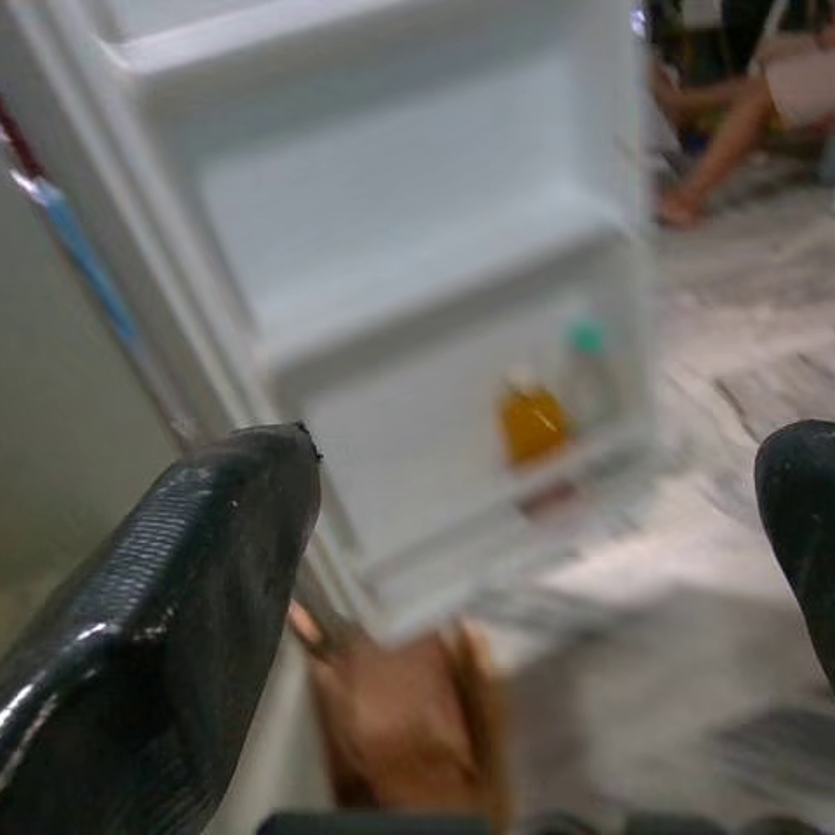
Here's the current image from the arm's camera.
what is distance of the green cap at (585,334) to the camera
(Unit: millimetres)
677 mm

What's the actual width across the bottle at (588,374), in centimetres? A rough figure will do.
5 cm

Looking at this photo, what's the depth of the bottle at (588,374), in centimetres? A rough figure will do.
70 cm

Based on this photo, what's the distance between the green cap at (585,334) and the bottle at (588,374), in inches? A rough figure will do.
2 in

